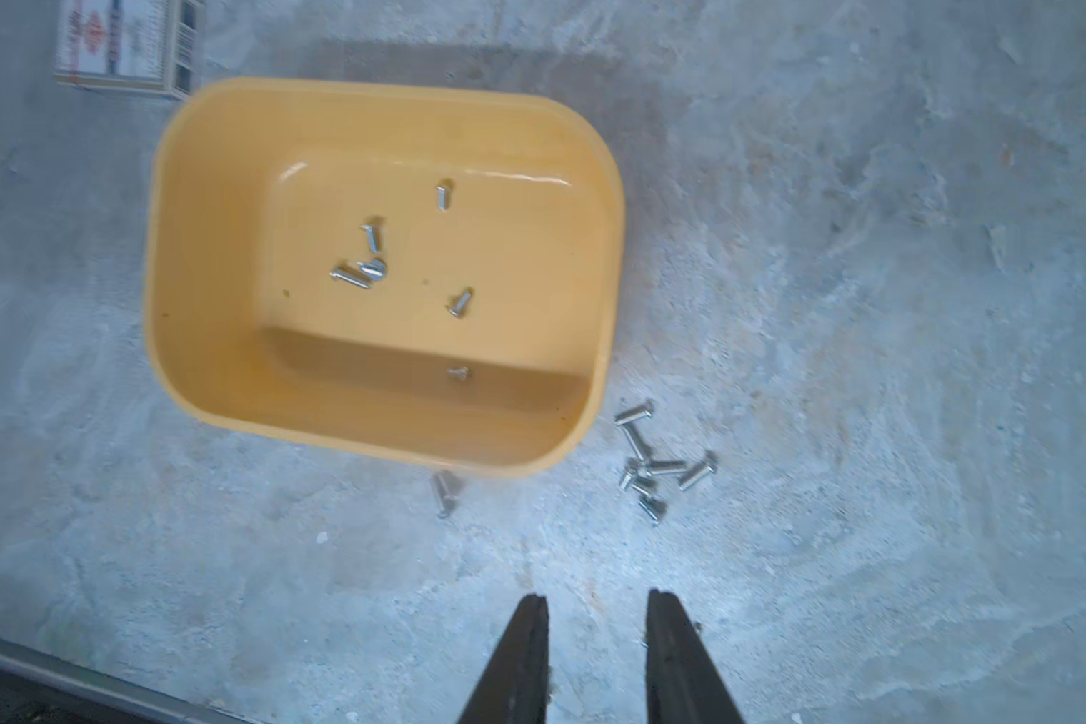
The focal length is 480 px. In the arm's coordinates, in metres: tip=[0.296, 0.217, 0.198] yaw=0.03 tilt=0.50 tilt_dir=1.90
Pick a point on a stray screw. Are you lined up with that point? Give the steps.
Stray screw: pixel (705, 468)
Where the gripper would land: (652, 436)
Offset right in the picture ≈ 0.031 m
Offset up in the picture ≈ -0.016 m
Picture right, in the arm's axes = (cos(yaw), sin(yaw)) = (cos(0.03), sin(0.03)) = (1.000, 0.030)
Picture up, in the arm's axes = (-sin(yaw), cos(yaw)) = (-0.030, 1.000)
Move = offset right × picture right + offset up × picture up = 0.031 × (1.000, 0.030) + (-0.016) × (-0.030, 1.000) = (0.031, -0.015) m
Target = tip + move = (0.296, 0.217) + (0.031, -0.015) = (0.327, 0.202) m
Length of the move = √(0.031² + (-0.015)²) = 0.034 m
Lined up (within 0.02 m)? 0.034 ≥ 0.02, so no
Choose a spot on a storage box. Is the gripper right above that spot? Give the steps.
Storage box: pixel (128, 21)
Where the gripper would land: (652, 436)
Offset right in the picture ≈ -0.338 m
Offset up in the picture ≈ 0.246 m
Picture right, in the arm's axes = (cos(yaw), sin(yaw)) = (cos(0.03), sin(0.03)) = (1.000, 0.030)
Picture up, in the arm's axes = (-sin(yaw), cos(yaw)) = (-0.030, 1.000)
Move = offset right × picture right + offset up × picture up = -0.338 × (1.000, 0.030) + 0.246 × (-0.030, 1.000) = (-0.345, 0.236) m
Target = tip + move = (0.296, 0.217) + (-0.345, 0.236) = (-0.049, 0.453) m
Length of the move = √((-0.345)² + 0.236²) = 0.418 m
Lined up (within 0.02 m)? 0.418 ≥ 0.02, so no
